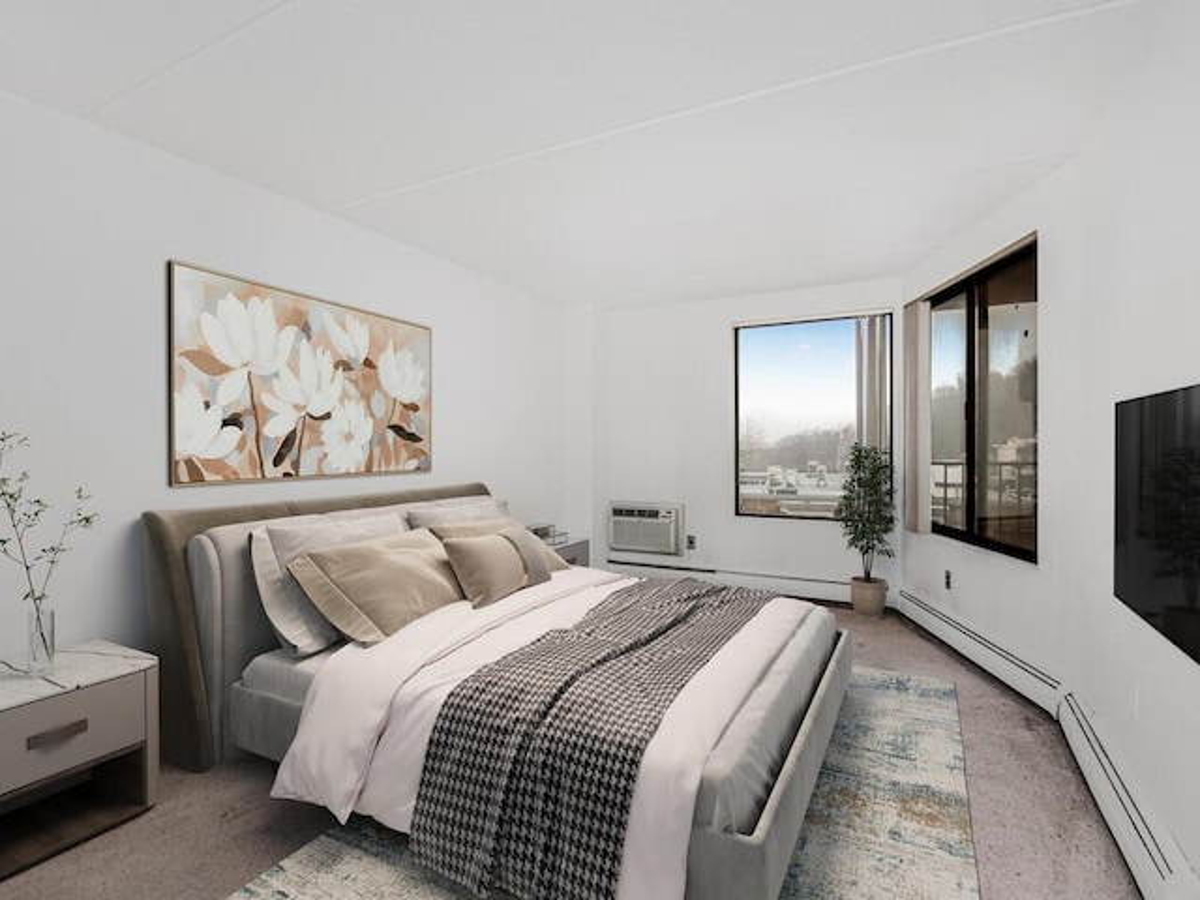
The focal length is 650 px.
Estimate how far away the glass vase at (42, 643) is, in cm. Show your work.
Edges: (43, 604), (44, 674)
Physical size ~ 23.0 cm
Size in the image = sqrt((44 - 43)**2 + (674 - 604)**2) = 70 px
Distance = focal length * physical size / size in the image = 650 * 23.0 / 70 = 213.6 cm
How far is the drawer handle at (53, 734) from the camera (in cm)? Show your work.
Edges: (25, 745), (88, 725)
Physical size ~ 20.4 cm
Size in the image = sqrt((88 - 25)**2 + (745 - 725)**2) = 66 px
Distance = focal length * physical size / size in the image = 650 * 20.4 / 66 = 200.9 cm
